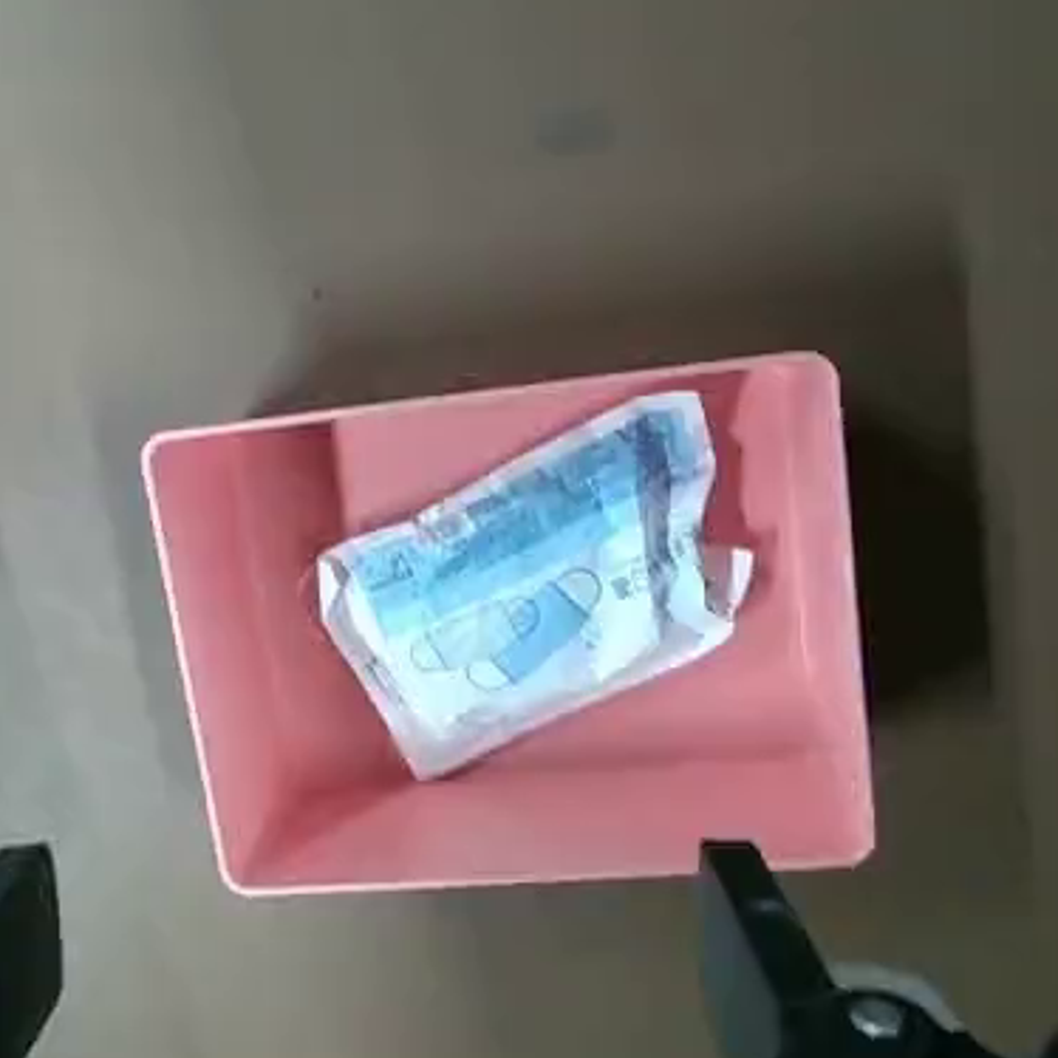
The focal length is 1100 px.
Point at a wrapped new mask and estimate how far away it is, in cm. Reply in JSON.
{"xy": [533, 584], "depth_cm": 58.2}
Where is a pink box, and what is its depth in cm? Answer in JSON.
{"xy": [813, 762], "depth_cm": 58.8}
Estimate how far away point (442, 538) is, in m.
0.586
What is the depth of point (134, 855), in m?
0.683
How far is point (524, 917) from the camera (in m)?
0.651
